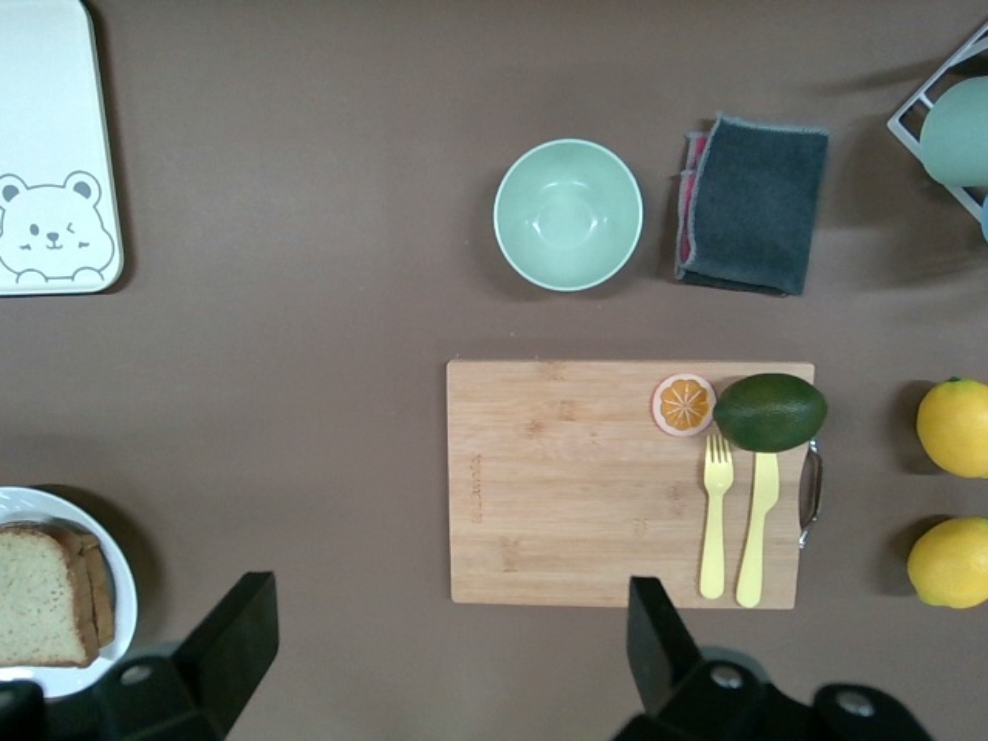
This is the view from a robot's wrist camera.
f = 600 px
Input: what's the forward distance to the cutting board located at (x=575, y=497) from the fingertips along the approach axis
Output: 39.1 cm
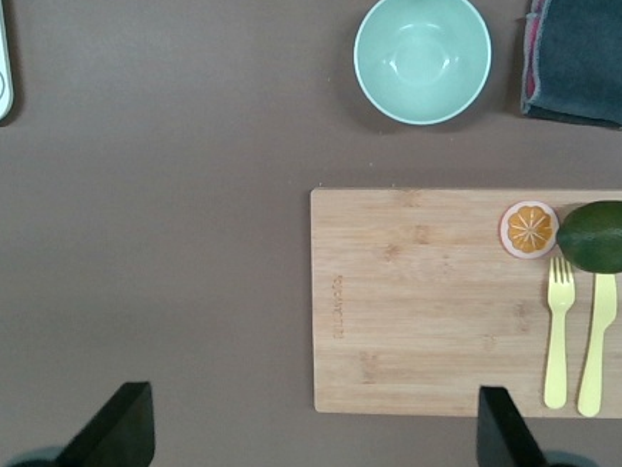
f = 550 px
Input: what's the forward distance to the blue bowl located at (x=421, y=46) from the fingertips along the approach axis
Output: 38.5 cm
